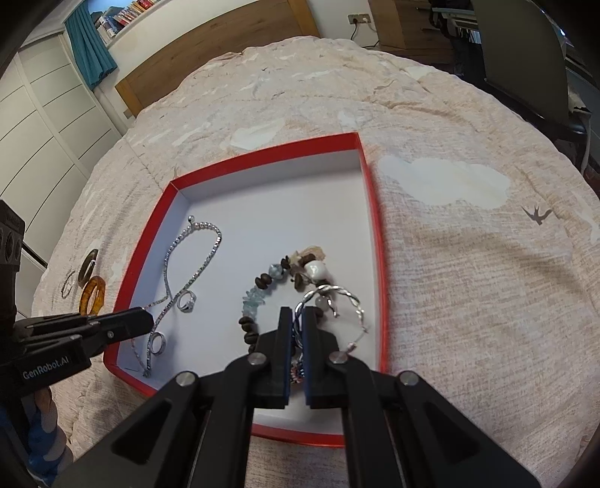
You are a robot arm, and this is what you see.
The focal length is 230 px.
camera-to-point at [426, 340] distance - 10.0cm
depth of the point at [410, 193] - 15.1cm
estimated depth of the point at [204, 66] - 97.4cm
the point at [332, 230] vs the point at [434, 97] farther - The point at [434, 97]
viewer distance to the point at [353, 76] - 35.5cm
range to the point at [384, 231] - 14.1cm
